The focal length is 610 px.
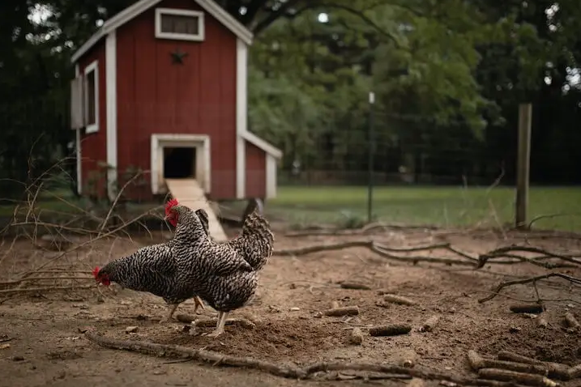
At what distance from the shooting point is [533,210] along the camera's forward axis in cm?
782

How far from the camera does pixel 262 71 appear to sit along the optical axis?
9766mm

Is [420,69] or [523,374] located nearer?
[523,374]

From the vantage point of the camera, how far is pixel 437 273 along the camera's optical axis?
576 cm

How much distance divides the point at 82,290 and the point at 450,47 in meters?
6.24

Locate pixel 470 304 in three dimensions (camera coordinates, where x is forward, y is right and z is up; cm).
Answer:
(455, 135, -83)

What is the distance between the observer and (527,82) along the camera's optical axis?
7354 mm

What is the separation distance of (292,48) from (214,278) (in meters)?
7.35

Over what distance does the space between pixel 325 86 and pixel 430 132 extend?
199 cm

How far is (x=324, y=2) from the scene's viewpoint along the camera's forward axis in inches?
367

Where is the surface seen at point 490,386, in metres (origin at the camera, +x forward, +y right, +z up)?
(2.80, 0.93, -0.90)

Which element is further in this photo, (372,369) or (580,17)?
(580,17)

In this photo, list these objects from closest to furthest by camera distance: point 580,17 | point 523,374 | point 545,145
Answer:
point 523,374, point 580,17, point 545,145

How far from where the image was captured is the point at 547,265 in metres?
4.66

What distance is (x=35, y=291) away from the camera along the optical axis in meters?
4.59

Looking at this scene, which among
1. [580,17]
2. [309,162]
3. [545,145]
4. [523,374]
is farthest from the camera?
[309,162]

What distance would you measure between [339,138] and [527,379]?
24.1 feet

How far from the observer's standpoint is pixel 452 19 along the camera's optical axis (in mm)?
8300

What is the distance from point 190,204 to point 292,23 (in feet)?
18.6

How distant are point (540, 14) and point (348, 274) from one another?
395cm

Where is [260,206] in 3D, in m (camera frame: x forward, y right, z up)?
(6.45, -0.32, -0.14)

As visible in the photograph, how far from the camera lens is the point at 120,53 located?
6.62 meters

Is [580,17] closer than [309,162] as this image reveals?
Yes
